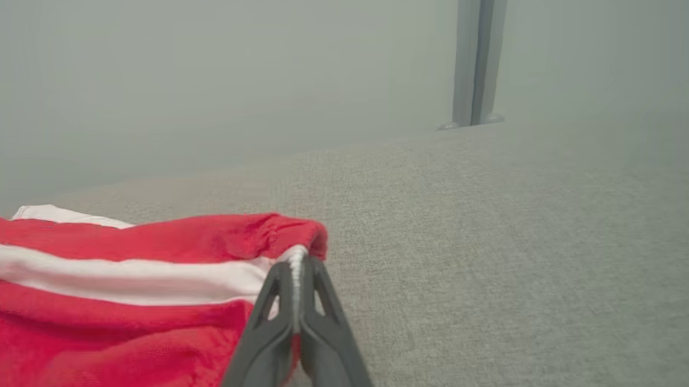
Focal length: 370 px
* **the point at x=363, y=80 depth:** 57 cm
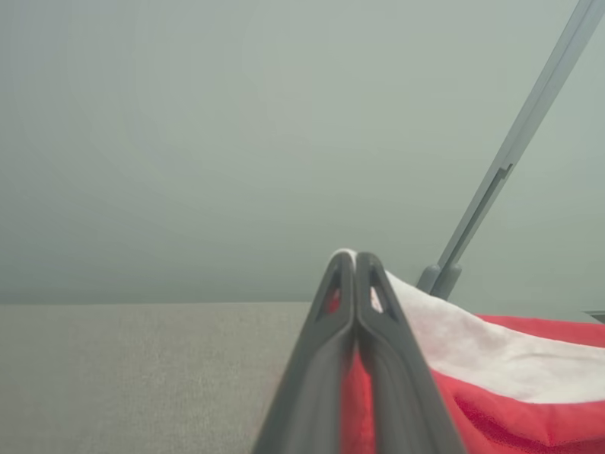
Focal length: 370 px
* **the point at x=1, y=378 depth:** 27 cm
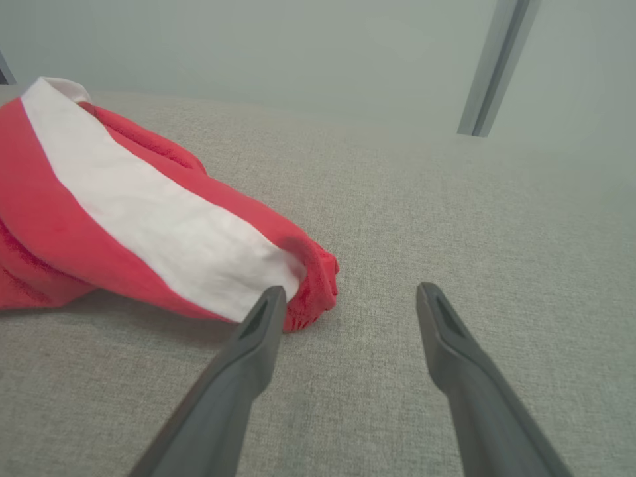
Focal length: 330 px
* **the point at x=253, y=107 depth:** 38 cm
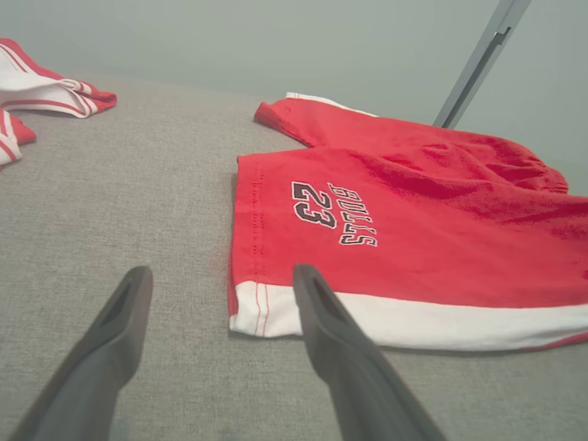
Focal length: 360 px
* **the point at x=419, y=350 depth:** 22 cm
